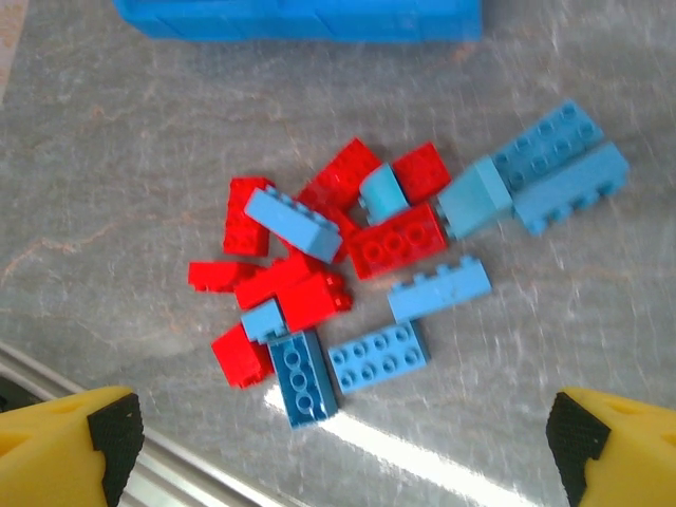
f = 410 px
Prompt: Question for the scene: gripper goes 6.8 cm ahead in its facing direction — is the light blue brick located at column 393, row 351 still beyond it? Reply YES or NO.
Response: YES

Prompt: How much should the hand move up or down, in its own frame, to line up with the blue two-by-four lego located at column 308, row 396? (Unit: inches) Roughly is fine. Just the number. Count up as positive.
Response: -6

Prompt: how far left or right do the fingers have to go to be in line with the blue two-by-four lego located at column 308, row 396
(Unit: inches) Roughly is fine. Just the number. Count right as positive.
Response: -1

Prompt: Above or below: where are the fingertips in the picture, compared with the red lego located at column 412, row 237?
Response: below

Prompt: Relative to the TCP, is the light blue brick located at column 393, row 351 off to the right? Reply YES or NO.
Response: YES

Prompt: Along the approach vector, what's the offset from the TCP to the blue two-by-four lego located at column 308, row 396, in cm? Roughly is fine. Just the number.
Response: 15

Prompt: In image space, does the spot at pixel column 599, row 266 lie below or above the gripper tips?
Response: above

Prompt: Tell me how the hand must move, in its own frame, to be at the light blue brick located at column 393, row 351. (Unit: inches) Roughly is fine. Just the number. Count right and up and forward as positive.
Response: 1, -4, 6

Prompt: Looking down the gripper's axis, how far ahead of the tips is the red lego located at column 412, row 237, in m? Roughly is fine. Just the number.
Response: 0.19

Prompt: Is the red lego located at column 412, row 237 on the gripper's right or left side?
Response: right

